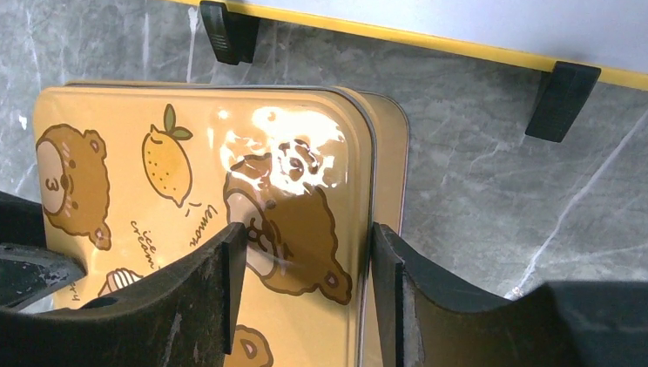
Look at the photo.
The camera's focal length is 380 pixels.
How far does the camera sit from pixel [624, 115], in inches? 5.7 in.
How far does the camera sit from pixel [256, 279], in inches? 6.0 in.
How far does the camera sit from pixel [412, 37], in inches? 5.9 in.
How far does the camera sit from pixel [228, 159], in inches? 5.7 in.
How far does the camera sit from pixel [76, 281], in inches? 8.0 in.
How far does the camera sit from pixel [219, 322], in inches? 4.5 in.
